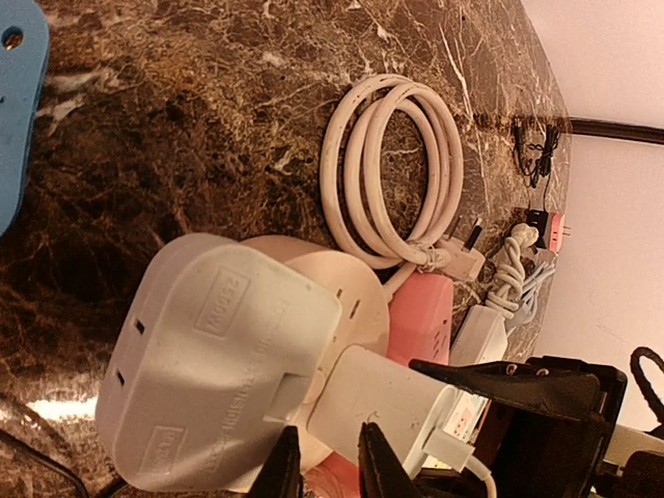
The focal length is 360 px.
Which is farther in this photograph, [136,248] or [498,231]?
[498,231]

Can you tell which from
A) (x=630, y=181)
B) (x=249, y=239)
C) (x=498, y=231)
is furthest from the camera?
(x=630, y=181)

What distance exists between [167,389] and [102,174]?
0.213 feet

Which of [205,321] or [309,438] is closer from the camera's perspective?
[205,321]

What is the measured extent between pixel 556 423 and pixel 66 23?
0.237 metres

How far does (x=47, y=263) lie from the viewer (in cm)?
8.2

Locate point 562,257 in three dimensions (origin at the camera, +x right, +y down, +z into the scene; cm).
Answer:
(56.3, 1.7, 70.5)

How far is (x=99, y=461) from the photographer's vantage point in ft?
0.323

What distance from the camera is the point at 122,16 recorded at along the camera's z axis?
0.080m

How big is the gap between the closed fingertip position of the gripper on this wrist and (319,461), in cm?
5.7

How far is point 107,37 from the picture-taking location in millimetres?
79

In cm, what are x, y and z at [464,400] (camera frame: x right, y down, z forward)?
(11.9, 12.7, 26.5)

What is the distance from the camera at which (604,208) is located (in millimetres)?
641

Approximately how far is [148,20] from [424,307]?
17.3cm

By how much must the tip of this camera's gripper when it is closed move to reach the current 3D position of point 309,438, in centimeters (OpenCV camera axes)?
(-0.8, 2.0, 3.4)

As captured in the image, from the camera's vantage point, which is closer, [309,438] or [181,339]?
[181,339]

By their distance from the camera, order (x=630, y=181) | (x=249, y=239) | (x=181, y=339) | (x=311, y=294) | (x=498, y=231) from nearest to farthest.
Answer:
(x=181, y=339) → (x=311, y=294) → (x=249, y=239) → (x=498, y=231) → (x=630, y=181)

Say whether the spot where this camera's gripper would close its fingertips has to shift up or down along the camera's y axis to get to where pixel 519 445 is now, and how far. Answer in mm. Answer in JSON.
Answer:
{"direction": "down", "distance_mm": 40}

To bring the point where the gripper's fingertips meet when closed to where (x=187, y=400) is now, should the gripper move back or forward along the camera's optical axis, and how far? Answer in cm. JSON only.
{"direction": "back", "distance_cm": 2.2}

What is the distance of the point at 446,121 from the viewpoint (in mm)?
194

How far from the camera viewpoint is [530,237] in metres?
0.341

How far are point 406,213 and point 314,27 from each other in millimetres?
113

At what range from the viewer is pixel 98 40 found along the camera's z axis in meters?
0.078

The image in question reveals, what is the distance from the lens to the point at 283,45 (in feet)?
0.401

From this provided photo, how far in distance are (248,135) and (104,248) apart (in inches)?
2.49

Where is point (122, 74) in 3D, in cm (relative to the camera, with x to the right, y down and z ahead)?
(-6.0, -5.3, 8.6)

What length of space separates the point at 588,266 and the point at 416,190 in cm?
72.5
